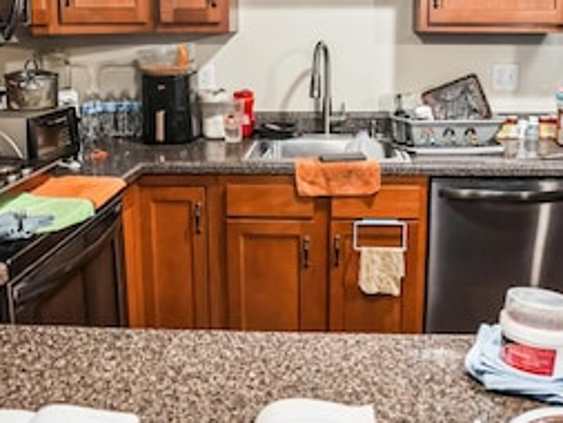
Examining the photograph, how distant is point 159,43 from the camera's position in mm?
3040

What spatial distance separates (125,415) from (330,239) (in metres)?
1.59

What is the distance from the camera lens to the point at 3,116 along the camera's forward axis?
2.23 metres

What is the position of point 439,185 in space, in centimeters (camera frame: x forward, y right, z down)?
(237, 60, -10)

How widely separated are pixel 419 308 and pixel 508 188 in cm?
57

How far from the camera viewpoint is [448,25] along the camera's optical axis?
101 inches

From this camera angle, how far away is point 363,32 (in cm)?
288

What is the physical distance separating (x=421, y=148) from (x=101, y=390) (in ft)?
6.13

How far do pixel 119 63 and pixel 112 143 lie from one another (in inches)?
17.8

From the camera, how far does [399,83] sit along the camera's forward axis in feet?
9.62

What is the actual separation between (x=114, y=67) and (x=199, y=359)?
2223 mm

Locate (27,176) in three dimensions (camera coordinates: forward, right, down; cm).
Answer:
(201, -78, -12)

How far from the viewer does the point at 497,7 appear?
2.53 metres

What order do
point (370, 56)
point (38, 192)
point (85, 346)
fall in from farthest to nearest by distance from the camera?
1. point (370, 56)
2. point (38, 192)
3. point (85, 346)

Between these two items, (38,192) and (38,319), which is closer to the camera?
(38,319)

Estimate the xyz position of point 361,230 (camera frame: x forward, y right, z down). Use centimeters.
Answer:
(243, 31, 6)

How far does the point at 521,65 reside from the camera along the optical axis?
9.39 feet

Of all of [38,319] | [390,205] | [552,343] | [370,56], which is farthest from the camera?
[370,56]

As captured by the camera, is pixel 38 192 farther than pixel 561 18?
No

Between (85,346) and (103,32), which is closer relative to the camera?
(85,346)

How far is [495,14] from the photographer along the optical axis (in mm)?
2537

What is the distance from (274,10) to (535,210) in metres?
1.46

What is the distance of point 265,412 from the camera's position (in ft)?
2.82
